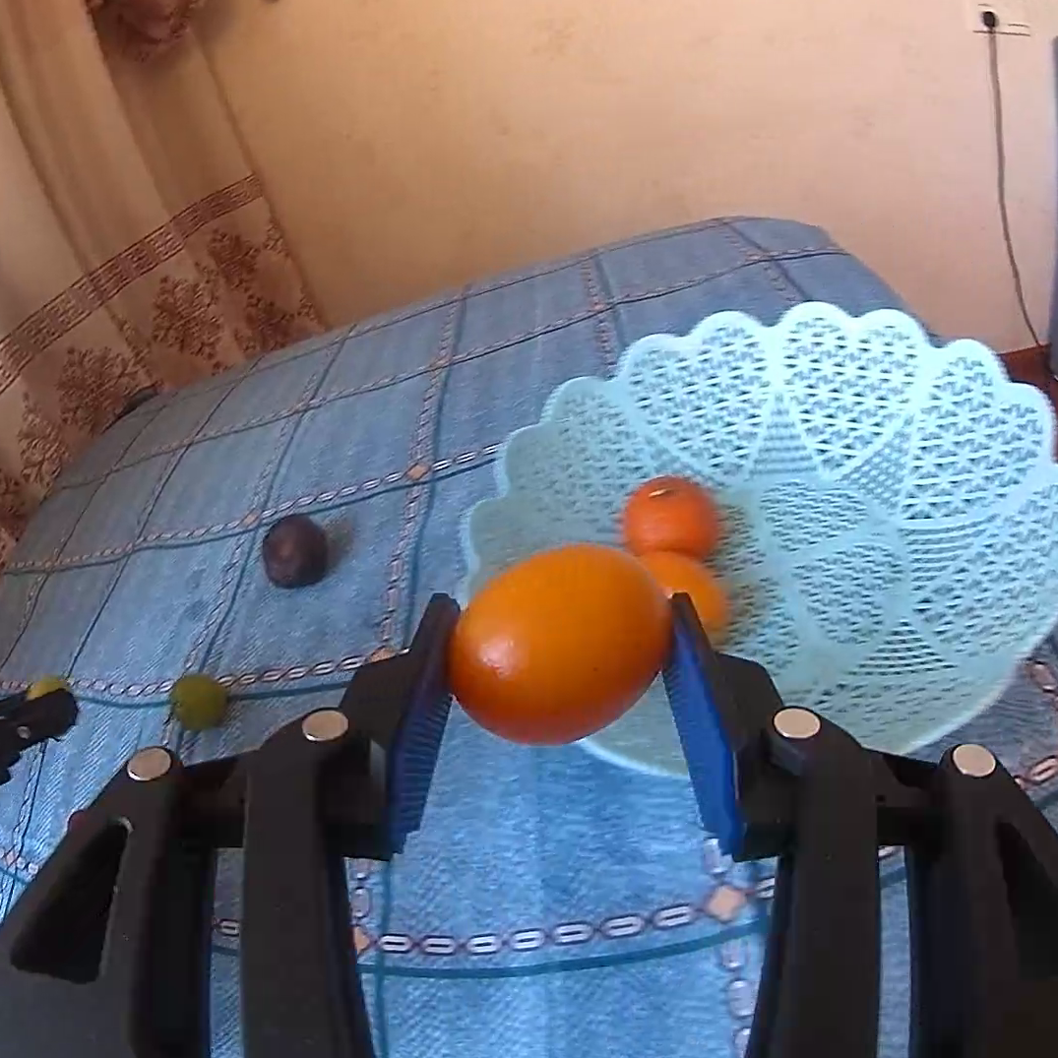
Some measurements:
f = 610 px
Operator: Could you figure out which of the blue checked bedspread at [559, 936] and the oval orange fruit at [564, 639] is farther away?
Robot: blue checked bedspread
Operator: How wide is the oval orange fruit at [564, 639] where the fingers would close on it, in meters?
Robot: 0.041
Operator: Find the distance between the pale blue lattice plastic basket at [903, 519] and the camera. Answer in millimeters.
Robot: 217
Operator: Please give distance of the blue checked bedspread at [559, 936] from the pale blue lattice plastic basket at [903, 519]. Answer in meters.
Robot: 0.200
